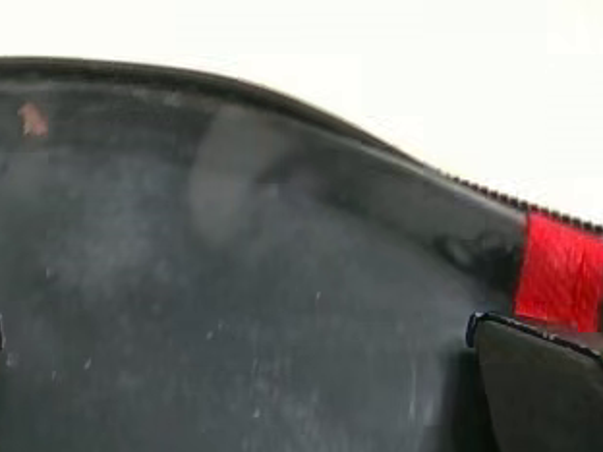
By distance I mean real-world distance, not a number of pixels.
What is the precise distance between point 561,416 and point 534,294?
0.03 m

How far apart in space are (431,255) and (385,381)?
22 millimetres

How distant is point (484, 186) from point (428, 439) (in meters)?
0.05

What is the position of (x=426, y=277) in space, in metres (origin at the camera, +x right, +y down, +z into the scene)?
(0.018, 0.008, 0.116)

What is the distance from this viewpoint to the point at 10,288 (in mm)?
110

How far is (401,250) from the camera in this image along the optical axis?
11.8 centimetres

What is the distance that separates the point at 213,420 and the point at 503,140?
0.249 feet

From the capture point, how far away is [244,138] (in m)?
0.13

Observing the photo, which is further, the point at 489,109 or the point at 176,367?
the point at 489,109

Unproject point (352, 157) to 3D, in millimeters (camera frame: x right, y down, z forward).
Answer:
(8, -11, 122)

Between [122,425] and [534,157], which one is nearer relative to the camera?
[122,425]

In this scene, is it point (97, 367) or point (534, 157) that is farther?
point (534, 157)

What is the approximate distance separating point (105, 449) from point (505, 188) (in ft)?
0.27

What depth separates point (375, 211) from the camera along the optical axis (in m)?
0.12

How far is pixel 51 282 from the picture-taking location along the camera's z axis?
111 millimetres

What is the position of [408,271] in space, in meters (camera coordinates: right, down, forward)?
(0.015, 0.007, 0.116)

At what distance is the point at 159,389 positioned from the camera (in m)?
0.10

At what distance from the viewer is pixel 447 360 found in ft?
0.36

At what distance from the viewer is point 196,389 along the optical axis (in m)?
0.10

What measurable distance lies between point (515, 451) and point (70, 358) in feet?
0.20

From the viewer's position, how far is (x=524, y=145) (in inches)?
5.65
